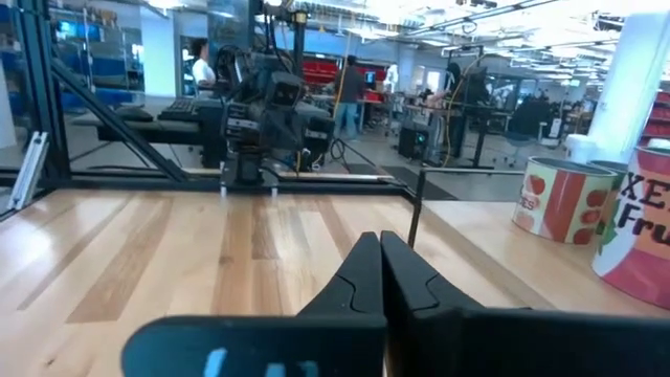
Relative to the camera, is pixel (298, 41) nearer than pixel (216, 155)? Reply YES or NO.
NO
In this picture, how far from the camera is pixel (50, 248)?
1.5 ft
Could you check which is nearer to the camera, pixel (564, 287) or pixel (486, 100)?
Pixel (564, 287)
How far does pixel (666, 234) lie from the point of view of this shot?
0.6 ft
Distance between pixel (50, 248) and pixel (216, 155) please
2.6 ft
